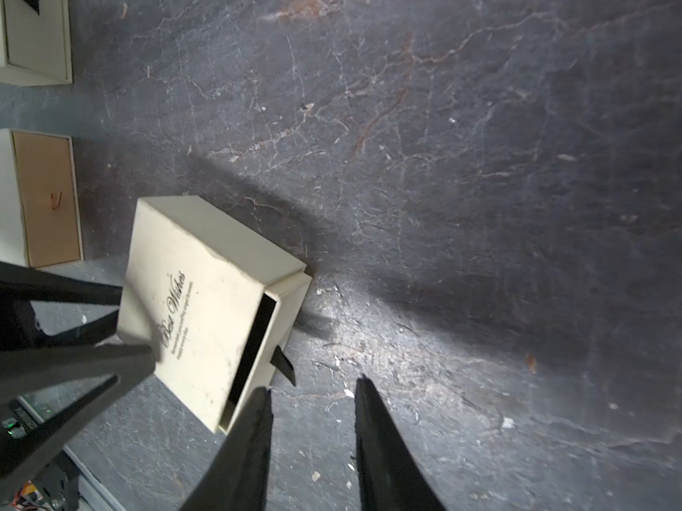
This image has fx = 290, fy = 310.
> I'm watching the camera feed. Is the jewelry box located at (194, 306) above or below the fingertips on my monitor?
In the 2D image, the jewelry box located at (194, 306) is above the fingertips.
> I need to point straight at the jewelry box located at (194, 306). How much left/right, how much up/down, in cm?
Adjust 5.2 cm to the left and 0.5 cm up.
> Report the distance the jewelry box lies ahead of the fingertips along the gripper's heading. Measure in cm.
About 4.4 cm, forward only.
